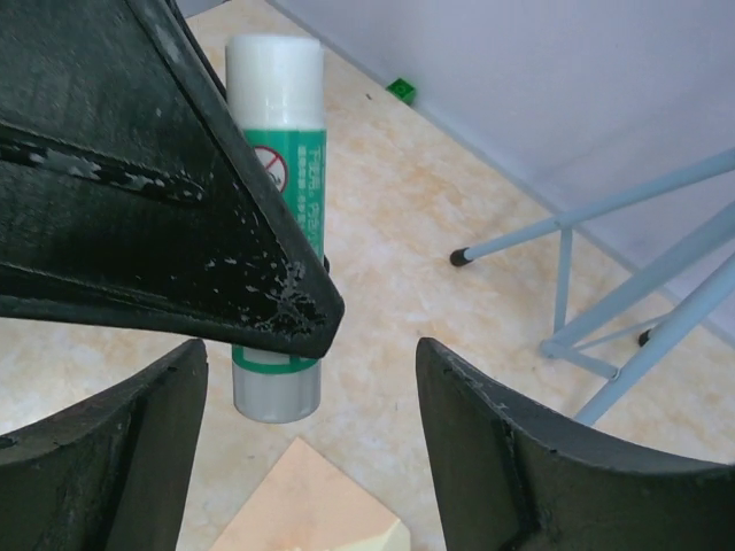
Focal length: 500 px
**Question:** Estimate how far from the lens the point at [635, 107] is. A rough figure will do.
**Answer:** Roughly 57 centimeters.

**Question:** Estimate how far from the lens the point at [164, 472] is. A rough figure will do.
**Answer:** Roughly 10 centimeters.

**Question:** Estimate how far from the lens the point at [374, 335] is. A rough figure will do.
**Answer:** Roughly 51 centimeters.

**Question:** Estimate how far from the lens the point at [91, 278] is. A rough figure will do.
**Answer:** Roughly 8 centimeters.

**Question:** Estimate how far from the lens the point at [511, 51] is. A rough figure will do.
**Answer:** Roughly 61 centimeters.

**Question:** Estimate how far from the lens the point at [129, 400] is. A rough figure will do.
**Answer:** Roughly 9 centimeters.

